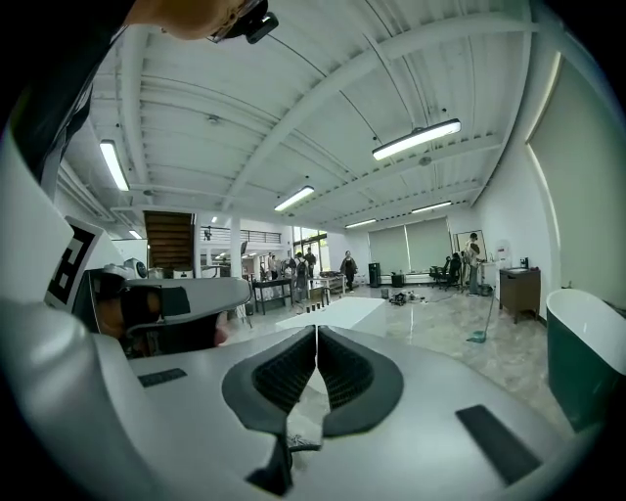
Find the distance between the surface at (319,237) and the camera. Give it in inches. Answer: About 205.9 in from the camera.
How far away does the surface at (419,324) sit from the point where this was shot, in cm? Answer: It's roughly 214.4 cm from the lens.
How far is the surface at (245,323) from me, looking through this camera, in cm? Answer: Somewhere near 304.4 cm.
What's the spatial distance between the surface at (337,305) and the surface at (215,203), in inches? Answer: About 146.2 in, straight-line.
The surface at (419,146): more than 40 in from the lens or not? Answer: yes
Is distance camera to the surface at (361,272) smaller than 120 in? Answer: no
